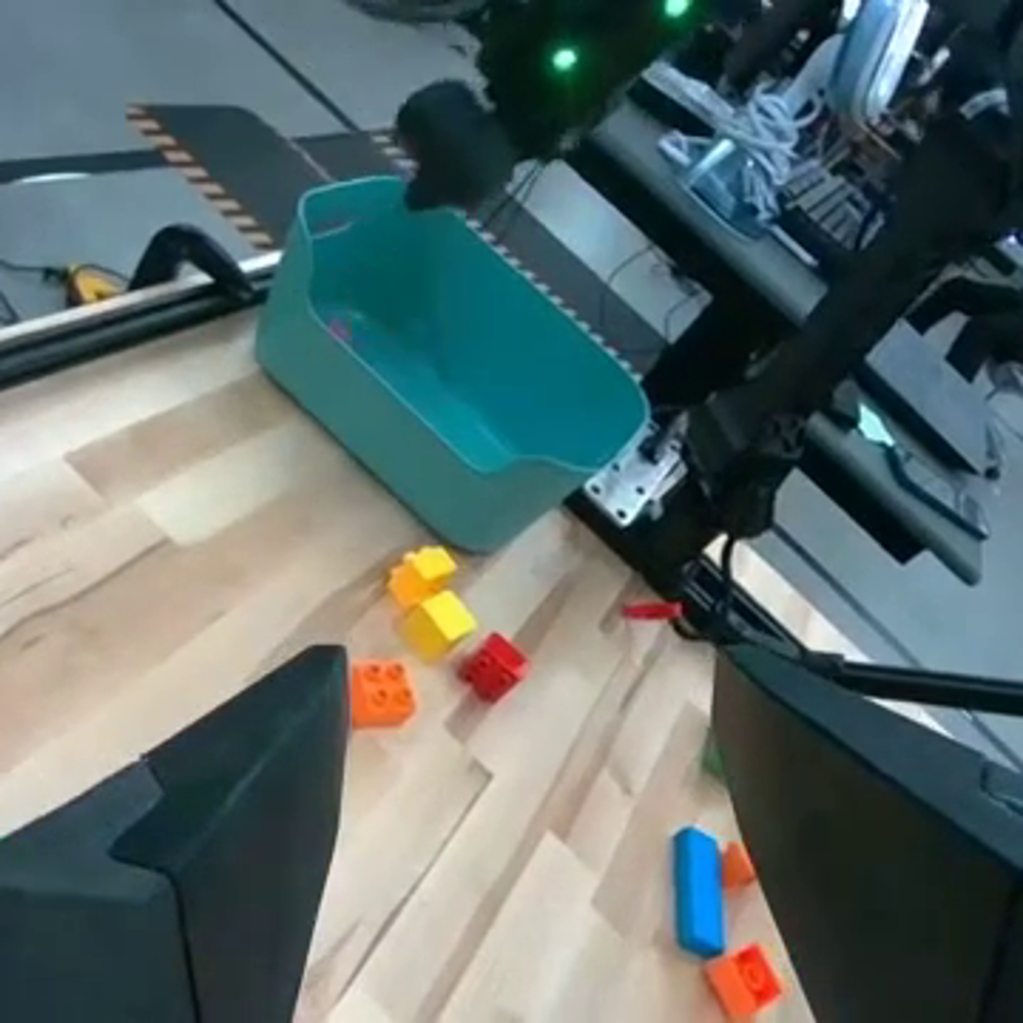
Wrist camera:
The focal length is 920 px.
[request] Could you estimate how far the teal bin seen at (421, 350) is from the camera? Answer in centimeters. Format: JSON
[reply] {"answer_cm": 78.1}
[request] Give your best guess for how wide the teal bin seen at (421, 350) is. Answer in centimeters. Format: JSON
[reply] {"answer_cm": 25.0}
